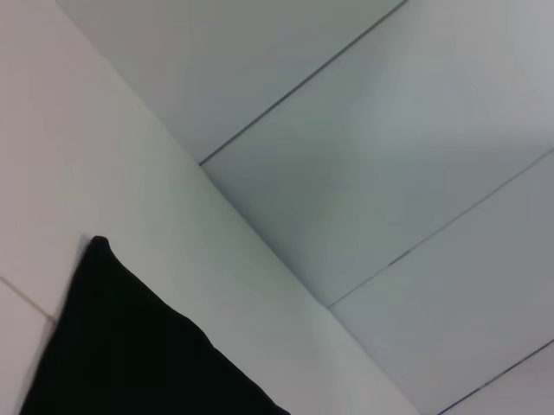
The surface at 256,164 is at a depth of 892 mm.
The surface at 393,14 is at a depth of 816 mm.
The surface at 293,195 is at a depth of 920 mm.
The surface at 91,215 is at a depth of 432 mm.
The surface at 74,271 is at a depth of 357 mm.
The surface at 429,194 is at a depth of 942 mm.
